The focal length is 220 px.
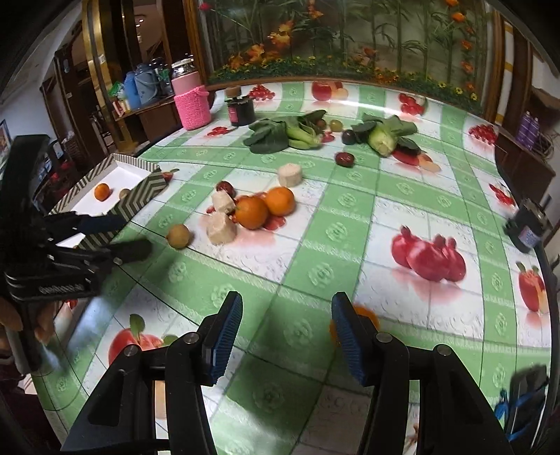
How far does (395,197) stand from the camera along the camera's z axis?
22.7 cm

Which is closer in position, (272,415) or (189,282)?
(272,415)

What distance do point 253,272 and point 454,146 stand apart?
474mm

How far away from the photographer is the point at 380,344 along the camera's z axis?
68 mm

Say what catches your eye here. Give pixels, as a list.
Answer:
- small orange (368,313)

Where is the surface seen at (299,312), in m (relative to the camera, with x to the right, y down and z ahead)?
(0.010, 0.053, 0.154)

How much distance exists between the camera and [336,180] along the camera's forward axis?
252 mm

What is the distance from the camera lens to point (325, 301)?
158 mm

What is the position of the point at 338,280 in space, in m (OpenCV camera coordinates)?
(0.042, 0.032, 0.168)

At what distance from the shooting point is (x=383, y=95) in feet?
1.169

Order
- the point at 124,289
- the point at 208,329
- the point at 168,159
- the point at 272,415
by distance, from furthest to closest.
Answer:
1. the point at 168,159
2. the point at 124,289
3. the point at 272,415
4. the point at 208,329

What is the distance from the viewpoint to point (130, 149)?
1.613 metres

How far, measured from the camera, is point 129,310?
6.14 inches

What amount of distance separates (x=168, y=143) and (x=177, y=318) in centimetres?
42.5

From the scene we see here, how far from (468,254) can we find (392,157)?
19.1 centimetres

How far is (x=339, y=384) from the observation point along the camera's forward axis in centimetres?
11.6

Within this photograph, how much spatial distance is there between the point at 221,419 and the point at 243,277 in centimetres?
11.6

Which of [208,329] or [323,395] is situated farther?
[323,395]
